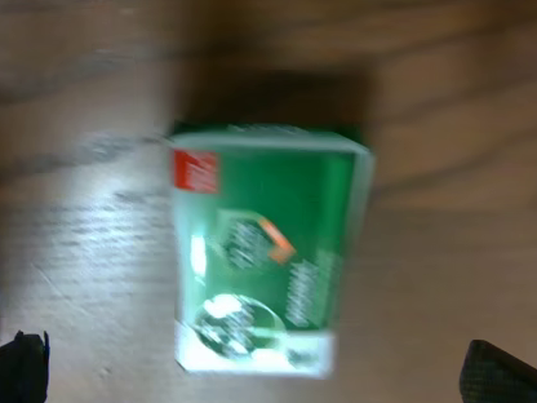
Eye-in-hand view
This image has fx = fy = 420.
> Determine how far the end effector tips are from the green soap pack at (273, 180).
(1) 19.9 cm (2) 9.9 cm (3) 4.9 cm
(3)
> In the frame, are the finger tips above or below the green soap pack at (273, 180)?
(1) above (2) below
(2)
